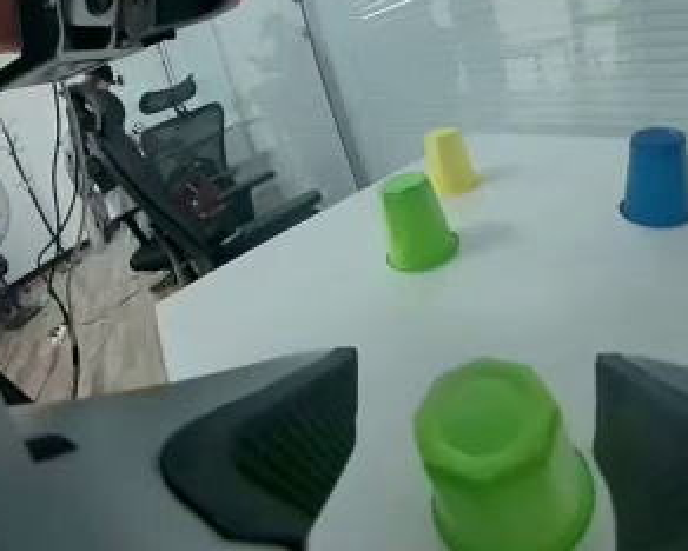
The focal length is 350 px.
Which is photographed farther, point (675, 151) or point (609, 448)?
point (675, 151)

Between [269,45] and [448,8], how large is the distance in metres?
0.879

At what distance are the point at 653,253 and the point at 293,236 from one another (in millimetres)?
418

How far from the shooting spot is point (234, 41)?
147.4 centimetres

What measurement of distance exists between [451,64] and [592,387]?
658 mm

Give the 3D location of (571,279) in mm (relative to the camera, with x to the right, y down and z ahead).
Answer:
(169, 10, 236)

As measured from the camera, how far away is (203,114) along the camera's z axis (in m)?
1.917

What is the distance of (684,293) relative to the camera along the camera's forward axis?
171 mm

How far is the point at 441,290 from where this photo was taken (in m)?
0.291

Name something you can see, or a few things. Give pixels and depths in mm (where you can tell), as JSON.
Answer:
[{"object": "blue cup", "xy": [658, 180], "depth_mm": 206}, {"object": "green cup", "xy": [503, 476]}]

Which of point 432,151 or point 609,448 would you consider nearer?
point 609,448

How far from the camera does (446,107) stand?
0.684 m

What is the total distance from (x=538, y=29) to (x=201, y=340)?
62.5 cm

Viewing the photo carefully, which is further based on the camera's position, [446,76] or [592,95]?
[446,76]

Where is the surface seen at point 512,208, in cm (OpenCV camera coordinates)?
(17.9, -6.8, 34.9)

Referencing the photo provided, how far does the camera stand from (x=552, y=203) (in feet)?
1.061

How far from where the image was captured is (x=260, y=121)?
66.31 inches

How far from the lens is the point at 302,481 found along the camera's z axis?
7.9 cm
